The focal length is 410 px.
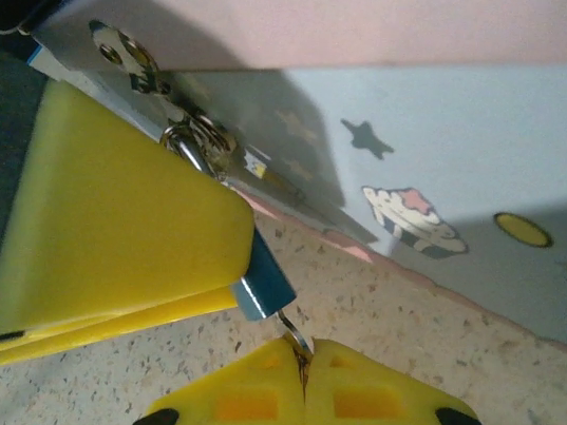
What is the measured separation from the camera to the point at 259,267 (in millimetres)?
84

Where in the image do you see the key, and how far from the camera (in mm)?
[295, 331], 92 mm

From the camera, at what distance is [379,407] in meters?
0.073

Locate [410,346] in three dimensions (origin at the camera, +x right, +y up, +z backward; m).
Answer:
(0.034, -0.036, -0.109)

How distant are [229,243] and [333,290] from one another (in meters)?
0.064

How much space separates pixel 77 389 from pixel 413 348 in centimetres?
14.6

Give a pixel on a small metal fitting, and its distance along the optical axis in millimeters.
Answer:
(187, 143), 88 millimeters

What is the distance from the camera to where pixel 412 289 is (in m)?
0.116

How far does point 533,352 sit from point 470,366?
15 mm

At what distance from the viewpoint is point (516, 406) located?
0.090m

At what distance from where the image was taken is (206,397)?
69mm

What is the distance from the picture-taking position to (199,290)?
70 mm

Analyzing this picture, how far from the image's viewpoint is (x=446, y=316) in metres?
0.107

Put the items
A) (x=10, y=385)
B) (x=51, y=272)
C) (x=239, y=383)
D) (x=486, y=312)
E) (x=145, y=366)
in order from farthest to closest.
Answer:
1. (x=10, y=385)
2. (x=145, y=366)
3. (x=486, y=312)
4. (x=239, y=383)
5. (x=51, y=272)

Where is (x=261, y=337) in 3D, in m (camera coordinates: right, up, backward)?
(-0.007, -0.042, -0.137)

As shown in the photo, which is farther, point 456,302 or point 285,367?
point 456,302

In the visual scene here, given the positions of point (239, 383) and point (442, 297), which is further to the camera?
point (442, 297)

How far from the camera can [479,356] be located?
9.8 cm

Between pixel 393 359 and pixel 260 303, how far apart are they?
49 mm
